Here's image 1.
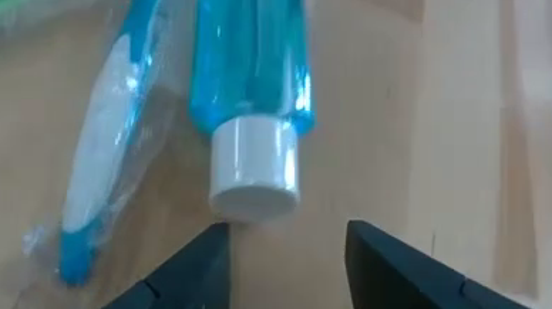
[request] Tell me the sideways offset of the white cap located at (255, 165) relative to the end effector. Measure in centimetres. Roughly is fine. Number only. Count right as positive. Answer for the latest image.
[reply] -1
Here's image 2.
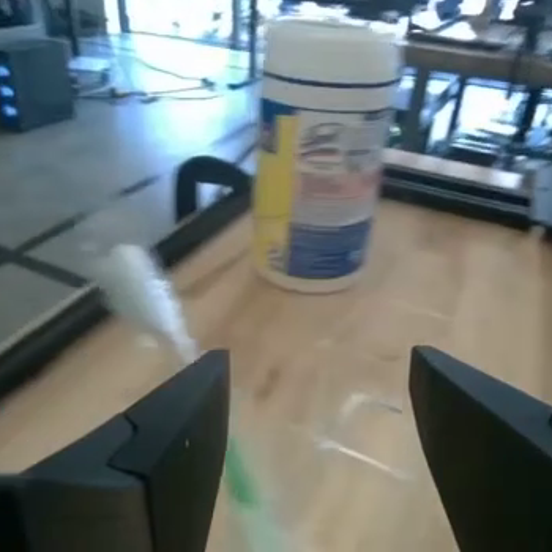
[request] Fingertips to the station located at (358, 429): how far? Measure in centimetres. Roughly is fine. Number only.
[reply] 24
